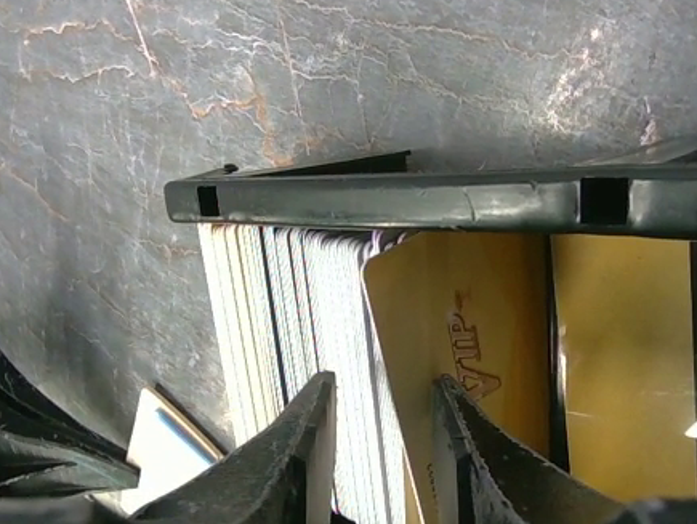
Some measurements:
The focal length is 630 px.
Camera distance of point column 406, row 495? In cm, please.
Approximately 15.4 centimeters

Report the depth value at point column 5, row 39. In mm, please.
Approximately 344 millimeters

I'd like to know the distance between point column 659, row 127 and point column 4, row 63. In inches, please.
Approximately 13.1 inches

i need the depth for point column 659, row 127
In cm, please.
Approximately 15.5 centimeters

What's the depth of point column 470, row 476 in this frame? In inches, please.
Approximately 3.4 inches

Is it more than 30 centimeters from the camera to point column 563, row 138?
No

